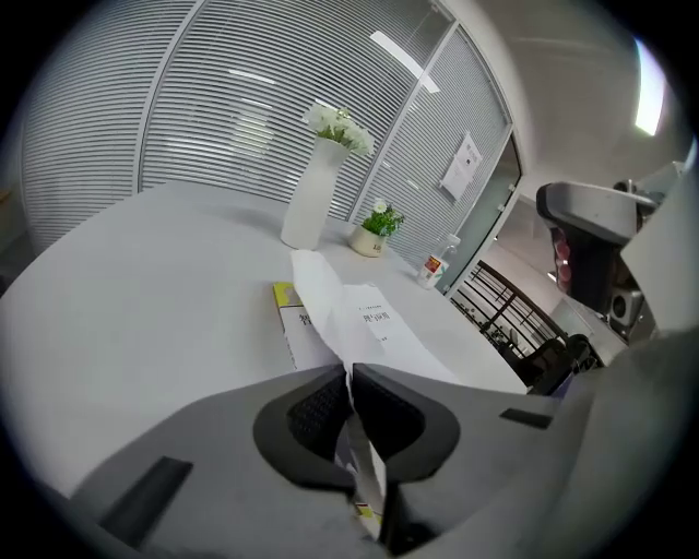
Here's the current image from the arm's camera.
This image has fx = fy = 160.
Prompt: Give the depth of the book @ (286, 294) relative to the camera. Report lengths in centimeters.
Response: That's 21 centimeters.

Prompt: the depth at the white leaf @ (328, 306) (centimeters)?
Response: I'd estimate 15 centimeters.

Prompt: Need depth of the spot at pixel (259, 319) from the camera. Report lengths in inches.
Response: That's 7 inches.

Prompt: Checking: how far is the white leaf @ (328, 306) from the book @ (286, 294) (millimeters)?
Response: That's roughly 93 millimeters.

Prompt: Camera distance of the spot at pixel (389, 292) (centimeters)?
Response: About 38 centimeters.

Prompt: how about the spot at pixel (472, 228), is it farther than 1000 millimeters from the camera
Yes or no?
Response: yes

